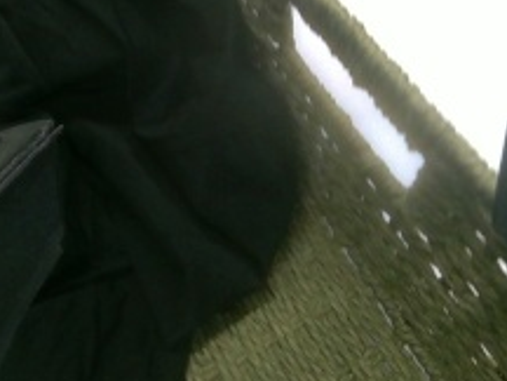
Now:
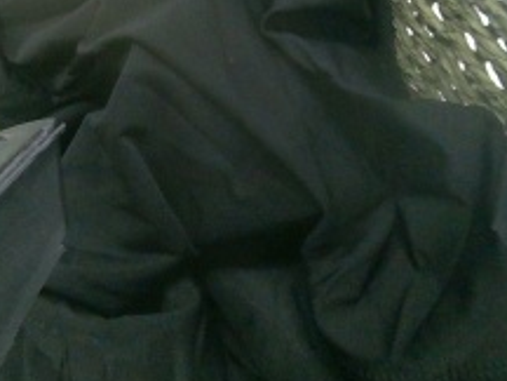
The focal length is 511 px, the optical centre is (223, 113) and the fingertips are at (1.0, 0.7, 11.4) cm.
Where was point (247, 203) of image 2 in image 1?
[79, 53]
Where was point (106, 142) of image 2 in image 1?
out of view
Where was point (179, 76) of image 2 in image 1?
out of view
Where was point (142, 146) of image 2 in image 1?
[10, 22]
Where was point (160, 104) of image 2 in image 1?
out of view
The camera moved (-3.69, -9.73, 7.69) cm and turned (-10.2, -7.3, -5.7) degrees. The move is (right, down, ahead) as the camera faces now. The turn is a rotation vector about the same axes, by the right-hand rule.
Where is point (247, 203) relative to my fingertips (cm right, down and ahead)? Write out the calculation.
Match in image 1: (79, 53)
Lens distortion: small
Without the rotation = (79, 53) rotated by (10.2, 7.3, 5.7) degrees = (154, -50)
Disparity in y = -50 - 203 = -253 px
Pixels from centre = -50 - 113 = -163 px
Depth = (focal length * move down - pixels from centre * move ahead) / disparity = (511 * (-9.73) - (-163) * 7.69) / (-253) = (-4972.03 - (-1253.47)) / (-253) = -3718.56 / (-253) = 14.7 cm
Right of the camera = (x - centre x) * depth / focal length = (247 - 223) * 14.7 / 511 = 0.7 cm
Down from the camera = (y - centre y) * depth / focal length = (203 - 113) * 14.7 / 511 = 2.6 cm
Offset = (right, down, depth) - fingertips = (0.7, 2.6, 14.7) - (1.0, 0.7, 11.4) = (-0.3, 1.9, 3.3) cm
Between the fingers? no
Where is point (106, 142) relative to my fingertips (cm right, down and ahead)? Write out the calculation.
Match in image 1: out of view, so can't triangulate
Depth by eye: about 14.5 cm
Right of the camera = (x - centre x) * depth / focal length = (106 - 223) * 14.5 / 511 = -3.3 cm
Down from the camera = (y - centre y) * depth / focal length = (142 - 113) * 14.5 / 511 = 0.8 cm
Offset = (right, down, depth) - fingertips = (-3.3, 0.8, 14.5) - (1.0, 0.7, 11.4) = (-4.3, 0.1, 3.1) cm
Between the fingers? no
